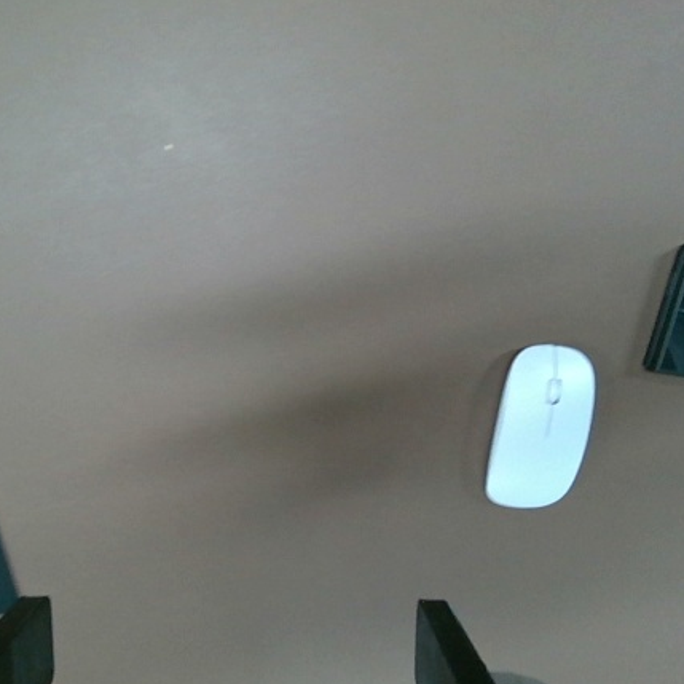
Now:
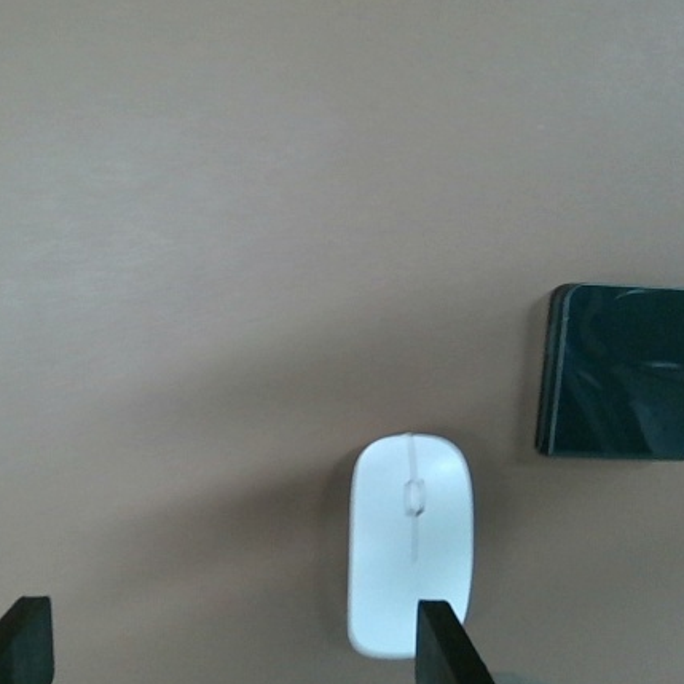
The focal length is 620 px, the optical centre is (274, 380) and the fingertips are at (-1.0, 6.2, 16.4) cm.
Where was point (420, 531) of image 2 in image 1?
[553, 416]
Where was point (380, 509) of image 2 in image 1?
[527, 397]
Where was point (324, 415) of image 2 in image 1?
[474, 323]
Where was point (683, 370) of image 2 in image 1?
out of view
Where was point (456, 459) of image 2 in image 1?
[587, 367]
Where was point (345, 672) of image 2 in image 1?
[476, 514]
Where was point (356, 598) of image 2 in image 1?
[496, 459]
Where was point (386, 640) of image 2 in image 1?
[512, 495]
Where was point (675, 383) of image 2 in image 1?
out of view
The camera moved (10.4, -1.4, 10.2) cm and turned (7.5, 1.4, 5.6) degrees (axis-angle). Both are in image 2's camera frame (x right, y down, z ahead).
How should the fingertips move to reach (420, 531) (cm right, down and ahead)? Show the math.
Same point in image 1: (553, 416)
Lens distortion: small
With the camera's turn undone = (553, 416) rotated by (-7.5, -1.4, -5.6) degrees = (545, 471)
Parallax in x = 545 − 420 = 125 px
Pixels from centre = 545 − 274 = 271 px
Depth = (focal length × move right − pixels from centre × move ahead) ÷ parallax = (620 × 10.4 − 271 × 10.2) ÷ 125 = (6448 − 2764.2) ÷ 125 = 3683.8 ÷ 125 = 29.5 cm
Right of the camera = (x − centre x) × depth ÷ focal length = (420 − 274) × 29.5 ÷ 620 = 6.9 cm
Down from the camera = (y − centre y) × depth ÷ focal length = (531 − 380) × 29.5 ÷ 620 = 7.2 cm
From the fingertips = (right, down, depth) − fingertips = (6.9, 7.2, 29.5) − (-1.0, 6.2, 16.4) = (7.9, 1.0, 13.1) cm
Would closing now pinch that exact spot? no
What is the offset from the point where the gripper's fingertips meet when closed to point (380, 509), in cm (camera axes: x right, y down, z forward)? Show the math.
Same point in image 1: (527, 397)
Lens distortion: small
With the camera's turn undone = (527, 397) rotated by (-7.5, -1.4, -5.6) degrees = (516, 454)
Parallax in x = 516 − 380 = 136 px
Pixels from centre = 516 − 274 = 242 px
Depth = (focal length × move right − pixels from centre × move ahead) ÷ parallax = (620 × 10.4 − 242 × 10.2) ÷ 136 = (6448 − 2468.4) ÷ 136 = 3979.6 ÷ 136 = 29.3 cm
Right of the camera = (x − centre x) × depth ÷ focal length = (380 − 274) × 29.3 ÷ 620 = 5.0 cm
Down from the camera = (y − centre y) × depth ÷ focal length = (509 − 380) × 29.3 ÷ 620 = 6.1 cm
From the fingertips = (right, down, depth) − fingertips = (5.0, 6.1, 29.3) − (-1.0, 6.2, 16.4) = (6.0, -0.1, 12.9) cm
Would closing now pinch that exact spot? no
